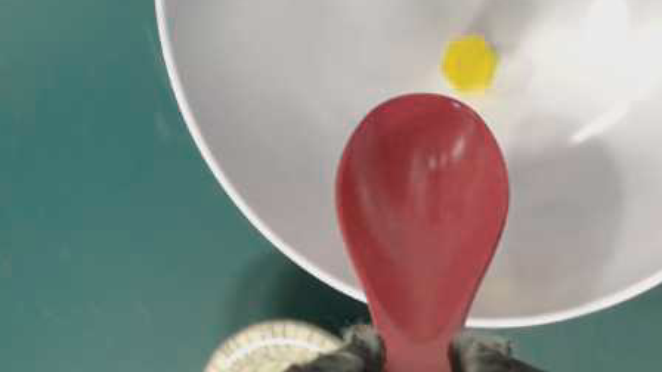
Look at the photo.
the yellow block at (467, 59) distance from the spoon at (420, 242) = 0.096 m
which nearer the yellow block at (467, 59) or the spoon at (420, 242) = the spoon
width of the yellow block at (467, 59) in scene = 0.014 m
